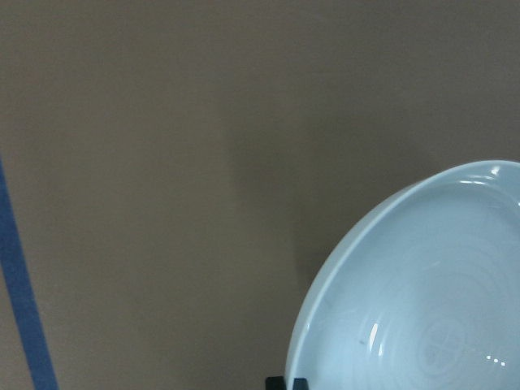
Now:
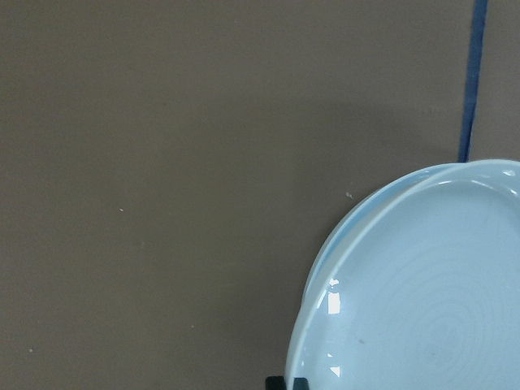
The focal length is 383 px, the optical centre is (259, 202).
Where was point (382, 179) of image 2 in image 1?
out of view
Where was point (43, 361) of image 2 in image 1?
hidden
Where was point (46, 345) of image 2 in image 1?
hidden
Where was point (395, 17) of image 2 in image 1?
out of view
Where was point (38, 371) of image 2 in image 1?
hidden
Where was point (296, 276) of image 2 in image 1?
out of view
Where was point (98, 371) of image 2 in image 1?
hidden
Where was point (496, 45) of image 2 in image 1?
out of view
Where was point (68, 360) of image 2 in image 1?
hidden
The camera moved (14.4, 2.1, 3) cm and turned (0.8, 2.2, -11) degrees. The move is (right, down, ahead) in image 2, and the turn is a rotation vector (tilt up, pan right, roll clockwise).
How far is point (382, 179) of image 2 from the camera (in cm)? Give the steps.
In image 1: out of view, so can't triangulate
Depth ≈ 22.9 cm
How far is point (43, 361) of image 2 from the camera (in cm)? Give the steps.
In image 1: hidden, so can't triangulate
Depth ≈ 19.4 cm
